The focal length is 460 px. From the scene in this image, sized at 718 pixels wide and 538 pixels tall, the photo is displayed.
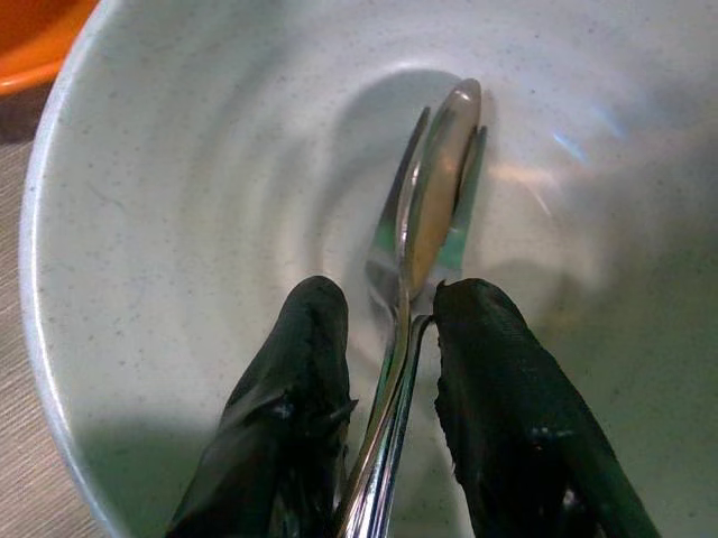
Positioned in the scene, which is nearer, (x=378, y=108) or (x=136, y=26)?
(x=136, y=26)

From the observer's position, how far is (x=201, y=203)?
116 mm

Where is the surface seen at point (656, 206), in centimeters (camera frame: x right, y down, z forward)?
(7.7, -1.5, 11.7)

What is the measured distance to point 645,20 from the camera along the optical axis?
0.10 m

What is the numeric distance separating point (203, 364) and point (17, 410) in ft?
0.20

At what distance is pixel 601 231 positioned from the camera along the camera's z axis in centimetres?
12.3

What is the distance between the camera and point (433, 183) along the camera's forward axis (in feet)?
0.42

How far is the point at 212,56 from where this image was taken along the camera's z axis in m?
0.10

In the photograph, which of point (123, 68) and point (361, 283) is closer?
point (123, 68)

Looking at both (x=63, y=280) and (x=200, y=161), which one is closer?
(x=63, y=280)

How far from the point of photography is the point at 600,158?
0.12 meters

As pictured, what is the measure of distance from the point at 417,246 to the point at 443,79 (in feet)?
0.15

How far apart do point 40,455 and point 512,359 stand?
12.7 cm

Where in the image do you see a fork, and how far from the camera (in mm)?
(387, 240), 126 mm

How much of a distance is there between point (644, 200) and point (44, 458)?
0.17 meters

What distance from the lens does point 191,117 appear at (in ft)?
0.36

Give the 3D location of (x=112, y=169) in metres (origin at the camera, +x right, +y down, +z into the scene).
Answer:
(-0.054, -0.021, 0.098)

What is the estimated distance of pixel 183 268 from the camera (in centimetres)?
11.2

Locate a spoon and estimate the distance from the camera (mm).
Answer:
(432,185), 127 mm
